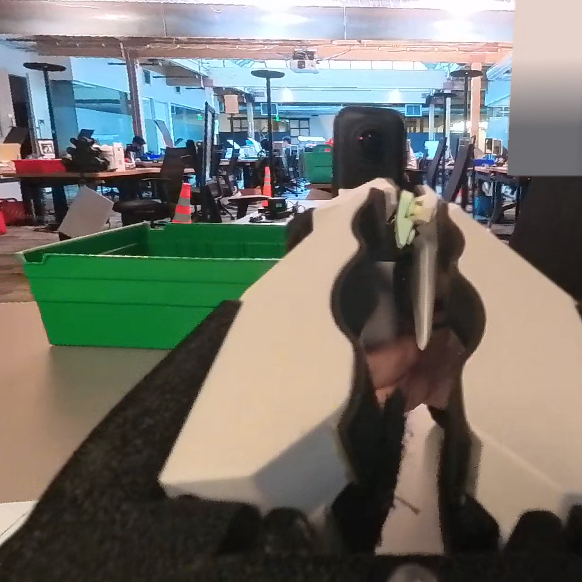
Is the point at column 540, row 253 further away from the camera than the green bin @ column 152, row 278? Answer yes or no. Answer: yes
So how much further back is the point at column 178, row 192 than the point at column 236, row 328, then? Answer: about 184.5 inches
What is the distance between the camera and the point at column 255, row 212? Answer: about 141.8 inches
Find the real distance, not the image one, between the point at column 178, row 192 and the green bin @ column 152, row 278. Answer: about 174.2 inches
